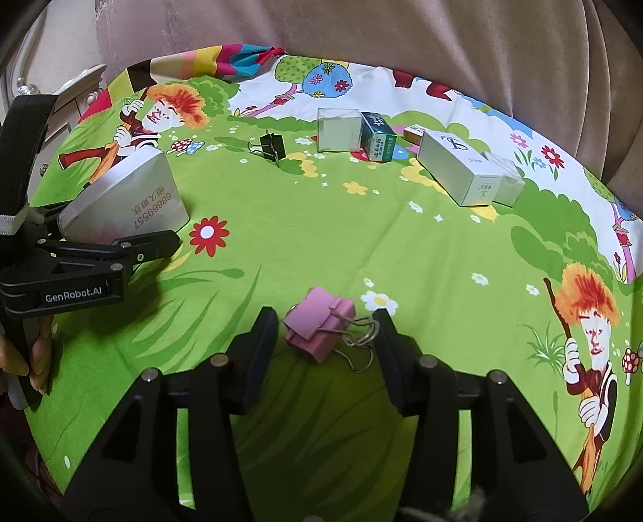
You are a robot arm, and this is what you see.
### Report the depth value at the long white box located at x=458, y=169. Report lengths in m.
0.181 m

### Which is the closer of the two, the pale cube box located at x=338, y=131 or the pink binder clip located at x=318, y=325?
the pink binder clip

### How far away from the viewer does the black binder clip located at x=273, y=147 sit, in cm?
22.2 cm

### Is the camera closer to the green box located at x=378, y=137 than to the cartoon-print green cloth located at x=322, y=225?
no

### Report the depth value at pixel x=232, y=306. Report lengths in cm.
13.1 cm

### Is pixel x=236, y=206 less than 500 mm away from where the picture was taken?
yes

